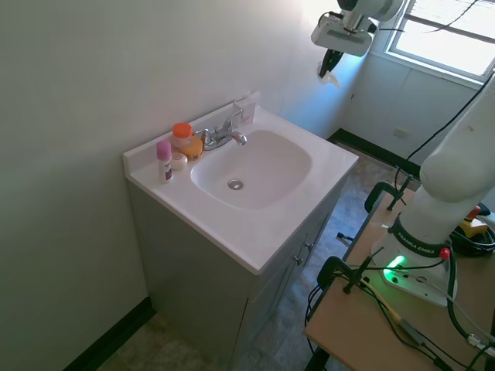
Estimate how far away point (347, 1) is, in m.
0.755
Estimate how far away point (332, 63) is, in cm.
99.9
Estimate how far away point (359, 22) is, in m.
0.879
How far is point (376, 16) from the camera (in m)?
0.800
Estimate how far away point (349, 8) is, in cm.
77.5
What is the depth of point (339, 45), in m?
0.947
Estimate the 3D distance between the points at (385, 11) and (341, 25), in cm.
14.6
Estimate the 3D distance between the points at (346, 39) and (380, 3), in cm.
18.0
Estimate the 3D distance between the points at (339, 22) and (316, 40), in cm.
7.9
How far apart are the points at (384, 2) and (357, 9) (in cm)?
6.3
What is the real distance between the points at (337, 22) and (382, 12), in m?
0.148
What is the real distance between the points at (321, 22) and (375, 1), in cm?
17.2
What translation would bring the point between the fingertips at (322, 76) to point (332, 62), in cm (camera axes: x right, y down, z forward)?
2.2, -2.9, -4.5
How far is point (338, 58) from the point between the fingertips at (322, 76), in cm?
7.6
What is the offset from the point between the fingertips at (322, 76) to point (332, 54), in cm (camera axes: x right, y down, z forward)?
1.9, -4.6, -6.5
